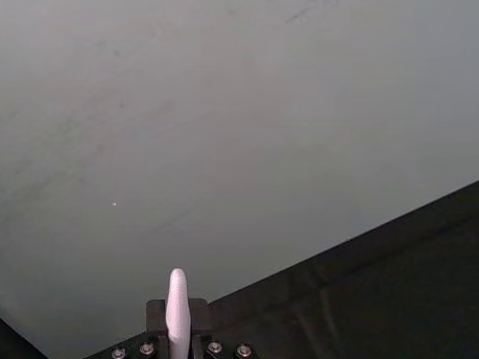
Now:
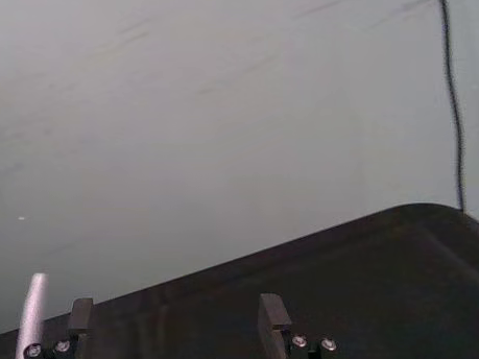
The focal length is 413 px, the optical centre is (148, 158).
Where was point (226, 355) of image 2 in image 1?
[446, 352]
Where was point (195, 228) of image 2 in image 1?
[309, 177]
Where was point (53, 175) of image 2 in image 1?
[139, 152]
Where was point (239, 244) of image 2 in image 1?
[364, 187]
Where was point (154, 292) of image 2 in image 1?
[304, 272]
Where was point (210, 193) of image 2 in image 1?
[321, 135]
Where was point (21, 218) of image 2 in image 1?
[114, 203]
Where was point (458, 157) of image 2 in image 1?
out of view
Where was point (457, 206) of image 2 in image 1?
out of view
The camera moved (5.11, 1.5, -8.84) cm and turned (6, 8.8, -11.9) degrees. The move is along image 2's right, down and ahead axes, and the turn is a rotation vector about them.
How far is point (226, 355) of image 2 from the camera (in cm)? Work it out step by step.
In image 1: (446, 352)
Lens distortion: small
With the camera's turn undone = (446, 352) rotated by (-6, -8.8, 11.9) degrees = (326, 438)
Shift in x = 326 - 226 = 100 px
Pixels from centre = 326 - 148 = 178 px
Depth = (focal length * move right - pixels from centre * move ahead) / shift = (413 * 5.11 - 178 * (-8.84)) / 100 = (2110.43 - (-1573.52)) / 100 = 3683.95 / 100 = 36.8 cm
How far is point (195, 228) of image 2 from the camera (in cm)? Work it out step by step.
In image 1: (309, 177)
Lens distortion: small
With the camera's turn undone = (309, 177) rotated by (-6, -8.8, 11.9) degrees = (230, 244)
Shift in x = 230 - 195 = 35 px
Pixels from centre = 230 - 148 = 82 px
Depth = (focal length * move right - pixels from centre * move ahead) / shift = (413 * 5.11 - 82 * (-8.84)) / 35 = (2110.43 - (-724.88)) / 35 = 2835.31 / 35 = 81.0 cm
